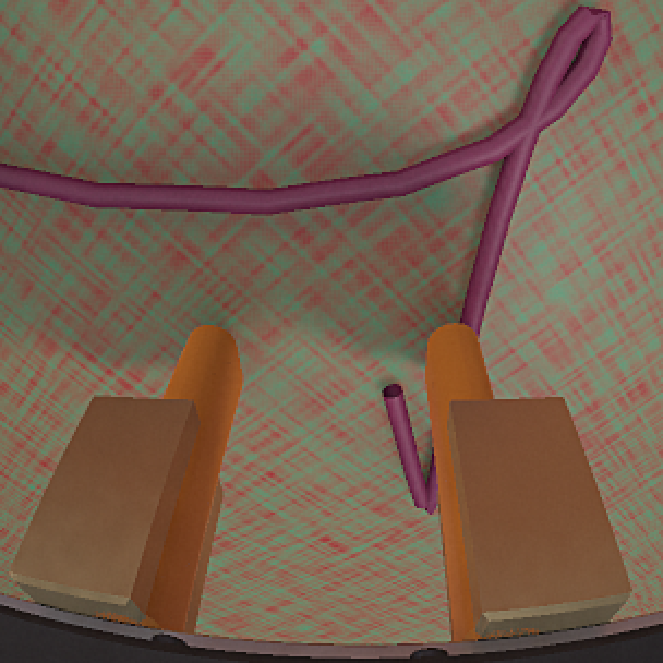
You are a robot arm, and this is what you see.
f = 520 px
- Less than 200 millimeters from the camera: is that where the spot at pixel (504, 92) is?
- yes
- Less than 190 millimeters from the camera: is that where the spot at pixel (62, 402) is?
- yes
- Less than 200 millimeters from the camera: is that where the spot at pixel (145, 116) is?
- yes
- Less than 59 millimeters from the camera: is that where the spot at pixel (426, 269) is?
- no
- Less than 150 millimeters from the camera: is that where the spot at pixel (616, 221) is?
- yes
